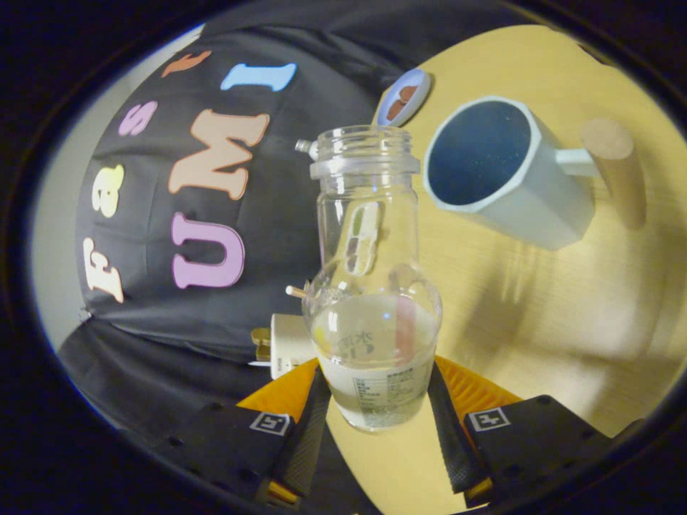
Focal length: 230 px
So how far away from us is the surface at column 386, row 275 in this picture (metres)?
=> 0.085 metres.
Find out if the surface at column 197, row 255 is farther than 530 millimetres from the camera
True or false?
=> True.
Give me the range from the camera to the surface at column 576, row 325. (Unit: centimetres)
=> 9.2 centimetres.
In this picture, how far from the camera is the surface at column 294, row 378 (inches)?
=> 4.3 inches.
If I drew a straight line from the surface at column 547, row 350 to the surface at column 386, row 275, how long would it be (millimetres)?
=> 148 millimetres.
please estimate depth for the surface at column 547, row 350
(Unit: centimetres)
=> 10.7 centimetres.
